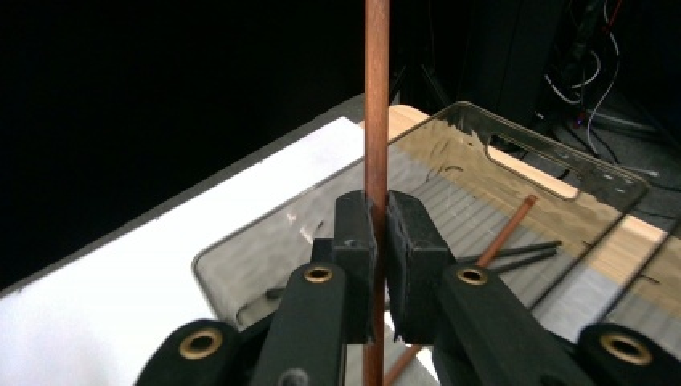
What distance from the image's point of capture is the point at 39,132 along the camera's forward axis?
961mm

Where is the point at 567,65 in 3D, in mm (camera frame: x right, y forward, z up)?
(881, 1342, 495)

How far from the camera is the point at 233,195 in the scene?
37.3 centimetres

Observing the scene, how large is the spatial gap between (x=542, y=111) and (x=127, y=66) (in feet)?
4.725

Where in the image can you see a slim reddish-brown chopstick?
(376,97)

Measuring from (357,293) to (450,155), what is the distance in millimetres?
308

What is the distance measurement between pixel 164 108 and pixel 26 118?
0.348 meters

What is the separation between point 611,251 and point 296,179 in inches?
11.32

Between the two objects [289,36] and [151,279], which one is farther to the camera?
[289,36]

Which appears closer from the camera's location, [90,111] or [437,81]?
[90,111]

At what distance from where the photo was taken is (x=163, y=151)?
1217mm

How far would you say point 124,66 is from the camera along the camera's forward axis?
1.013 meters

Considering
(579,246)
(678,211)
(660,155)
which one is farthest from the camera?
(660,155)

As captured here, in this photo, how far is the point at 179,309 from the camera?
285 mm

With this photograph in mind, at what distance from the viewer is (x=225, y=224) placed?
0.345 metres

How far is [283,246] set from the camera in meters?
0.274

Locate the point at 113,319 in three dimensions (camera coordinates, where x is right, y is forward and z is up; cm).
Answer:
(-18.7, 28.5, -10.4)

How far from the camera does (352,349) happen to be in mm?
243
